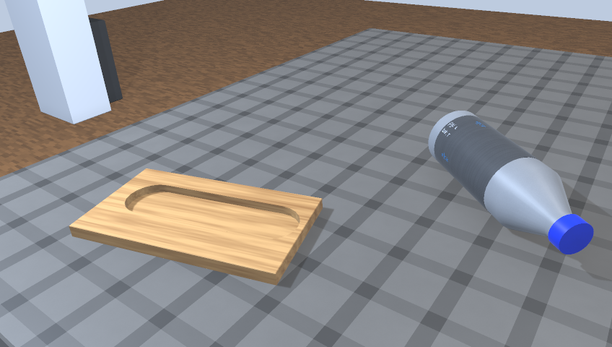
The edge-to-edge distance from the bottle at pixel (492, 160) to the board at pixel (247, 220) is 13.8 cm.
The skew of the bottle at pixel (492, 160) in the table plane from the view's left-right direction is 77°.
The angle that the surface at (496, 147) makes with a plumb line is 74°.
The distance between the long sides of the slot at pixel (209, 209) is 5.3 cm.
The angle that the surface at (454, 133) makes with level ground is 44°.
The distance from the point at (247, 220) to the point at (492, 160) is 23.5 cm.
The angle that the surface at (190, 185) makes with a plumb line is 89°.
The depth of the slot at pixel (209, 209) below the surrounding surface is 0.9 cm.
